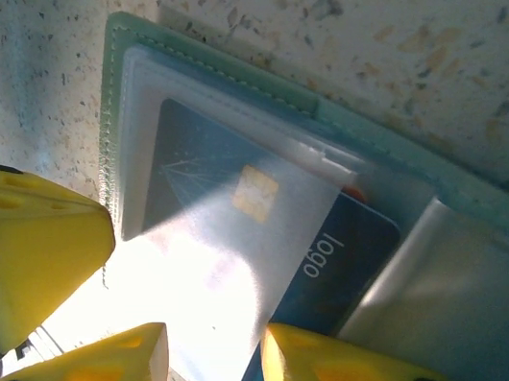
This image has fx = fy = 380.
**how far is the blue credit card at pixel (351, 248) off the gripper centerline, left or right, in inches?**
1.0 to the right

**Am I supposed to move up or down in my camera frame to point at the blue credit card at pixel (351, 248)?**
up

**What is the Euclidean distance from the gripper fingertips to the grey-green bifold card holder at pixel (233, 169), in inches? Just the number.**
1.7

